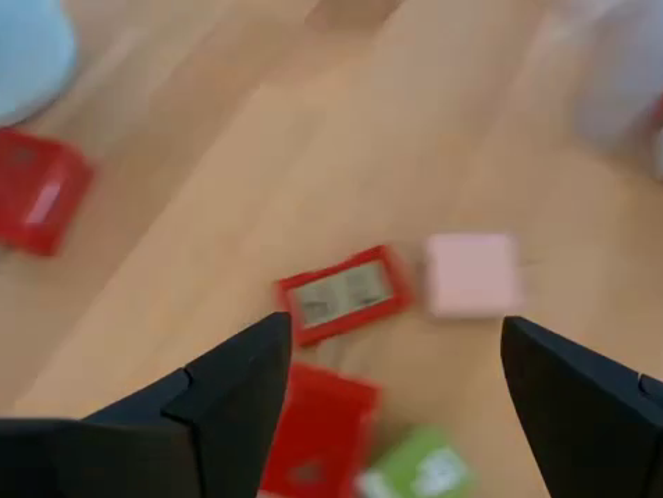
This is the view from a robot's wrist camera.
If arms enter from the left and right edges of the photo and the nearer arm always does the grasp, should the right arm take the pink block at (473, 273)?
yes
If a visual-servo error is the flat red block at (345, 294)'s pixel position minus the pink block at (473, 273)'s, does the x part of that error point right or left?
left
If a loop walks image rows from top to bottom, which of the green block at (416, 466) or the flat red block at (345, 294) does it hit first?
the flat red block
